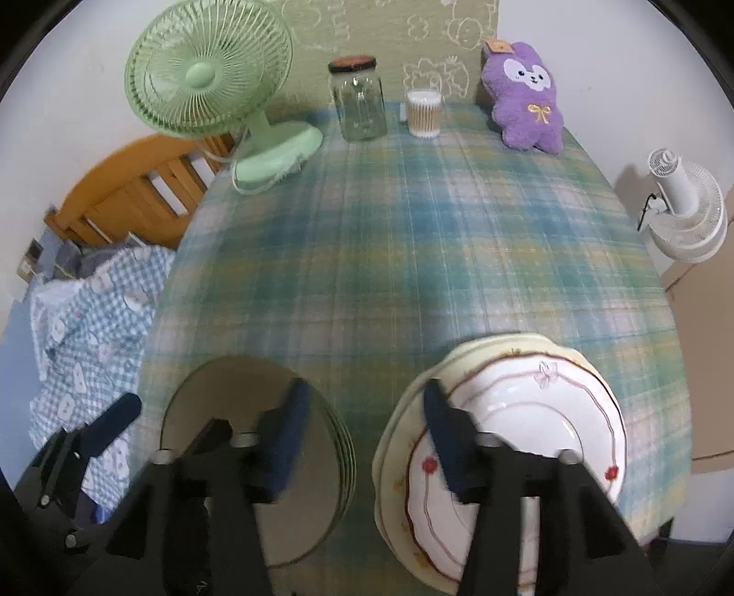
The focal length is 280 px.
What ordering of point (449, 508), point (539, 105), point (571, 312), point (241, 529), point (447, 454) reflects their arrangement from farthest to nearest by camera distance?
point (539, 105), point (571, 312), point (449, 508), point (447, 454), point (241, 529)

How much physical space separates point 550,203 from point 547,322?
18.2 cm

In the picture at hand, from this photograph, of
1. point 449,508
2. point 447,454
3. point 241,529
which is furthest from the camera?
point 449,508

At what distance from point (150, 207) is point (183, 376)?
0.678 metres

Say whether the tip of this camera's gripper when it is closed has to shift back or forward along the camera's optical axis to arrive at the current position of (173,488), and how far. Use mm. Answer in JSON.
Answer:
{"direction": "back", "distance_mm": 72}

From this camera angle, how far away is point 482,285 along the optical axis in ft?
0.864

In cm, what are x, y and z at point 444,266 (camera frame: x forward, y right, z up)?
(27.8, 8.1, 4.9)

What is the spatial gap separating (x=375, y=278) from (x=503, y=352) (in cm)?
14.6

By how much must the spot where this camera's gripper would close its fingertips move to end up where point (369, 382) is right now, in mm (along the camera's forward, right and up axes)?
(110, 2, -22)

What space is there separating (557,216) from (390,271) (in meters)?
0.238

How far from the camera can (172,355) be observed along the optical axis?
10.95 inches

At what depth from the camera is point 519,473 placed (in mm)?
61

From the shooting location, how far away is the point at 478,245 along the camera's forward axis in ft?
0.933

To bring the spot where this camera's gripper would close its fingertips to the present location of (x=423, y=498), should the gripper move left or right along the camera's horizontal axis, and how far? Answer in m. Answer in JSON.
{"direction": "right", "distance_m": 0.036}

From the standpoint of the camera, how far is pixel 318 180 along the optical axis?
1.197 feet

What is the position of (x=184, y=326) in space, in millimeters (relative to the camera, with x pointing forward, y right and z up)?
(293, -219, -14)

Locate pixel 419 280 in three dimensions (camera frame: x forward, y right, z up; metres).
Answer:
(0.275, 0.053, 0.033)

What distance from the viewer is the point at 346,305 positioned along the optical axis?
27.4cm

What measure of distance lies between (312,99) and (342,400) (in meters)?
0.539

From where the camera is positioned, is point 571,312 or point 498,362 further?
point 571,312

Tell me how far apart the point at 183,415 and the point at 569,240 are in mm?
417

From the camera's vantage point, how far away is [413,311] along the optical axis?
0.262 m

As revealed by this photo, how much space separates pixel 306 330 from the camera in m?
0.268

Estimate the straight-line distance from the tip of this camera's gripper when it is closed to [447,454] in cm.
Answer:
5.5

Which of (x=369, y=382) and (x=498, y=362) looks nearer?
(x=498, y=362)

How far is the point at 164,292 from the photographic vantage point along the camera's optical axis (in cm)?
32.2
